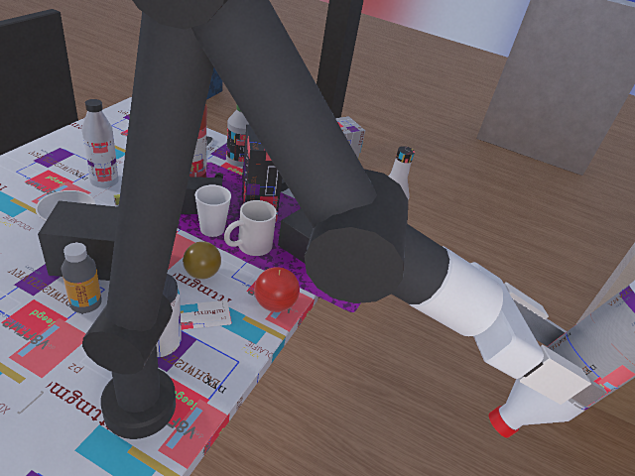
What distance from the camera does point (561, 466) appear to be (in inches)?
64.77

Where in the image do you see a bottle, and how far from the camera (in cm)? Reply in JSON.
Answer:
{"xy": [587, 349], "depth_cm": 47.0}

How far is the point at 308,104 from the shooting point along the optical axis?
13.55 inches

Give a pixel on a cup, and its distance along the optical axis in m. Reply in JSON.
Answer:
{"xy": [210, 213], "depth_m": 0.954}

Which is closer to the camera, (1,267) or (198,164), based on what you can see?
(1,267)

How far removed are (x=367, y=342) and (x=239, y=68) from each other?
1.682 m

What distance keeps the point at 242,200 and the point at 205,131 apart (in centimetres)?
16.5

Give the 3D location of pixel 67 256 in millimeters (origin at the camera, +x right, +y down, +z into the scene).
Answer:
(-367, 27, 748)

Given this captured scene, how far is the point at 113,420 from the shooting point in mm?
651

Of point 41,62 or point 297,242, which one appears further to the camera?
point 41,62

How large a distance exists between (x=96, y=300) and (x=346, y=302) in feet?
1.376

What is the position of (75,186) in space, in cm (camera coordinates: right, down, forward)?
(-50.1, -10.6, 105.6)

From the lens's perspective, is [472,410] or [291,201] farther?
[472,410]

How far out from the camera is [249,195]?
101.0 cm

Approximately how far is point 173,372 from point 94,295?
0.599ft

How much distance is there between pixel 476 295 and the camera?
41.1cm

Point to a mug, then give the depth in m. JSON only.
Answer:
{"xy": [253, 231], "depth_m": 0.938}

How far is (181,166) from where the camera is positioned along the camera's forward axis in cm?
42.3

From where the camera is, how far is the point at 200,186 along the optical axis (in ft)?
3.328

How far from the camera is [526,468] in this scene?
162.2 cm
